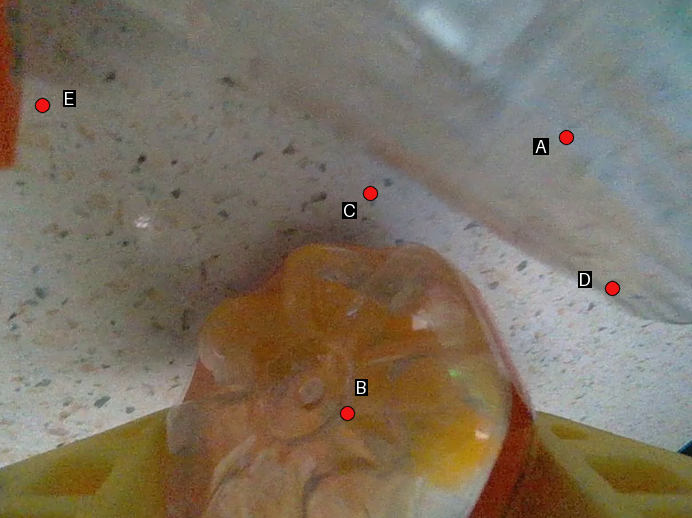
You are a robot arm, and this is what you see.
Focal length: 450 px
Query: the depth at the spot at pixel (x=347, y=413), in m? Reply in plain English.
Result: Around 0.069 metres.
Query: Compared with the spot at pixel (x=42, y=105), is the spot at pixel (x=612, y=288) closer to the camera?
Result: No
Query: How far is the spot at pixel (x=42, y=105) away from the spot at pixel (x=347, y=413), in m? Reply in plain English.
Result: About 0.063 metres, straight-line.
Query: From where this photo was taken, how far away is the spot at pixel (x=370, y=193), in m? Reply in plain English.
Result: 0.094 metres, roughly.
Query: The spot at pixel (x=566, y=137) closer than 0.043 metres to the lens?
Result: No
